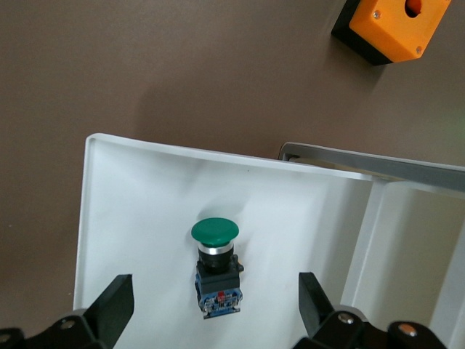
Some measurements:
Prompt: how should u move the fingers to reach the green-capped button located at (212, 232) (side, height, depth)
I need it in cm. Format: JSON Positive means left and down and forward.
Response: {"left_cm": 0.6, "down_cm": -0.7, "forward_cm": 6.2}

